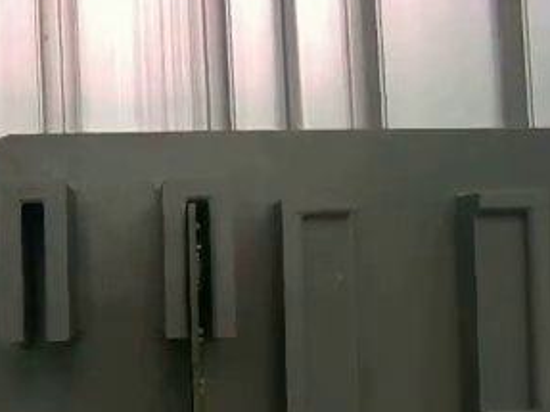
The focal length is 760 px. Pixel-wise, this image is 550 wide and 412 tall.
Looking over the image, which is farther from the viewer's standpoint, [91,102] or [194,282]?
[91,102]

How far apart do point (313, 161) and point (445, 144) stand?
0.112 ft

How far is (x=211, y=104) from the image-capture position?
19.9 centimetres

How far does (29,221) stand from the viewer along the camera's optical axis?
166 mm

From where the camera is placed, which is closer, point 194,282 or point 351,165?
point 194,282

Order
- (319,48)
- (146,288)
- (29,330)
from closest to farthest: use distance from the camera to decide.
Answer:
(29,330) < (146,288) < (319,48)

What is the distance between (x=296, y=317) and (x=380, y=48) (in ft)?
0.249

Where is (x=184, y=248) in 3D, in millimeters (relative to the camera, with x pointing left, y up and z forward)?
(20, -10, 170)

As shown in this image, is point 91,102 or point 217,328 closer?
point 217,328

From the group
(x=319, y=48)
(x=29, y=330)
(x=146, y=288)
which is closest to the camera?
(x=29, y=330)

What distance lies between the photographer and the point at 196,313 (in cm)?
16.6

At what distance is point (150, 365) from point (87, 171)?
5.0cm

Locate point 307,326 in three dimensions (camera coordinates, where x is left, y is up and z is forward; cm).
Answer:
(-0.7, -2.9, 18.1)

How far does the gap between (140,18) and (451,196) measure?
3.59 inches

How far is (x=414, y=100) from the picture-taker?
20.9 cm

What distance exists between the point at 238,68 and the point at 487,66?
0.218 ft

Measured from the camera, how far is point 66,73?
7.65 inches

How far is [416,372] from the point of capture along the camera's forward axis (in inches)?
7.62

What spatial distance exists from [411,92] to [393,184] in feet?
0.092

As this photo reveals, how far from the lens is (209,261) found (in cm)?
16.8

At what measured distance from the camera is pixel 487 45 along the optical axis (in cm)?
21.4

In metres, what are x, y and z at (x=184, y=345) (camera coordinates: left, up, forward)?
(0.022, -0.034, 0.183)

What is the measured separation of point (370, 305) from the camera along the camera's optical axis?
0.192 m
